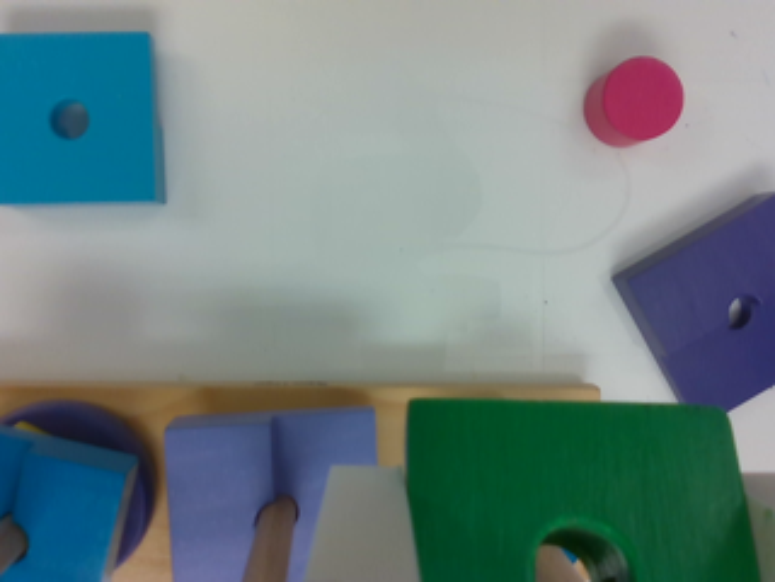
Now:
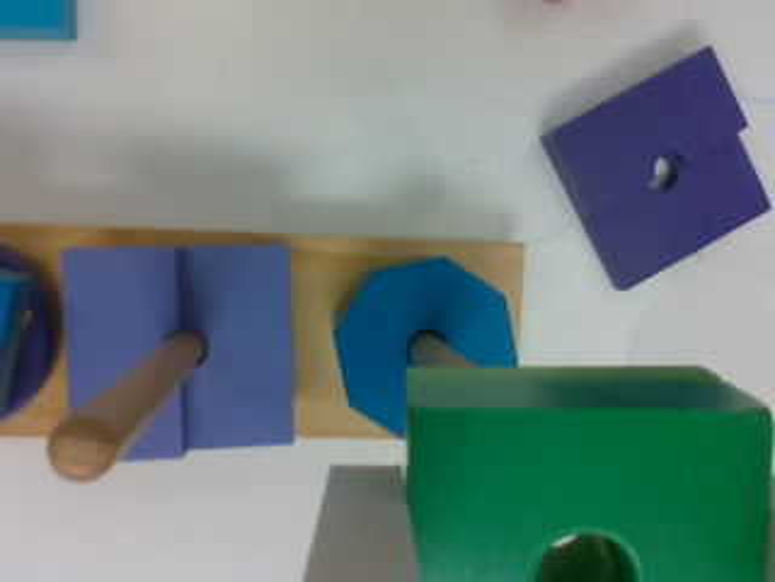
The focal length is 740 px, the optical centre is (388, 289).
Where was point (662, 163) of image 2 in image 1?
[735, 303]
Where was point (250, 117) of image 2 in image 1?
[330, 268]
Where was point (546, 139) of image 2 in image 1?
[617, 281]
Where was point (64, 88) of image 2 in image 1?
[155, 249]
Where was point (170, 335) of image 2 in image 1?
[267, 506]
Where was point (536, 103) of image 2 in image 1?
[606, 244]
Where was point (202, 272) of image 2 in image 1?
[293, 439]
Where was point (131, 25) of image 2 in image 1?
[218, 187]
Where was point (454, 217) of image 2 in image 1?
[527, 356]
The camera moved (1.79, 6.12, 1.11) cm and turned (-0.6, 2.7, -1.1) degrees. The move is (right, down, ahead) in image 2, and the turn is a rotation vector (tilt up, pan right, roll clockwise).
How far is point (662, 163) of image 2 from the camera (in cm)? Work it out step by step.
Match in image 1: (735, 303)
Lens distortion: small
Without the rotation = (735, 303) rotated by (0.6, -2.7, 1.1) degrees = (693, 301)
Parallax in y = 301 - 163 = 138 px
Pixels from centre = 301 - 289 = 12 px
Depth = (focal length · move down - pixels from centre · move ahead) / parallax = (740 · 6.12 - 12 · 1.11) / 138 = (4528.8 - 13.32) / 138 = 4515.48 / 138 = 32.7 cm
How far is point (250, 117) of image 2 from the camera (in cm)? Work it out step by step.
Match in image 1: (330, 268)
Lens distortion: small
Without the rotation = (330, 268) rotated by (0.6, -2.7, 1.1) degrees = (295, 259)
Parallax in y = 259 - 117 = 142 px
Pixels from centre = 259 - 289 = -30 px
Depth = (focal length · move down - pixels from centre · move ahead) / parallax = (740 · 6.12 - (-30) · 1.11) / 142 = (4528.8 - (-33.3)) / 142 = 4562.1 / 142 = 32.1 cm
